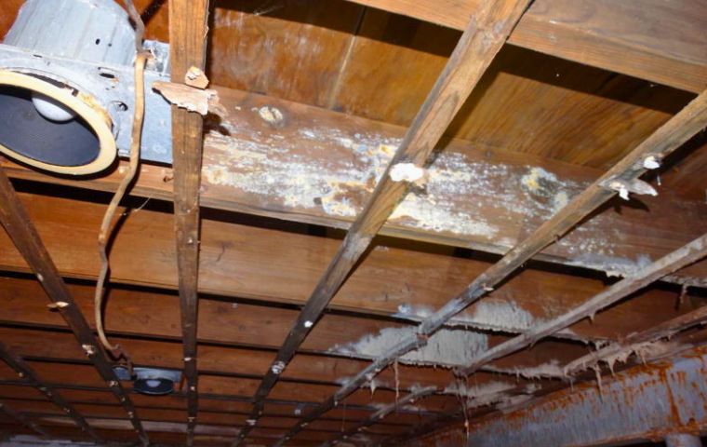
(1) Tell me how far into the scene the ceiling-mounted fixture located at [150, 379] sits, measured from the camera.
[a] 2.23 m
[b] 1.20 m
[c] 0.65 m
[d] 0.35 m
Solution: [a]
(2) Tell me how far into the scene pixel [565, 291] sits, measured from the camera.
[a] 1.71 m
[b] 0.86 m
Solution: [a]
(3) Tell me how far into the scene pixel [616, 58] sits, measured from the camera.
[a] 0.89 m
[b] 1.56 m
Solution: [a]
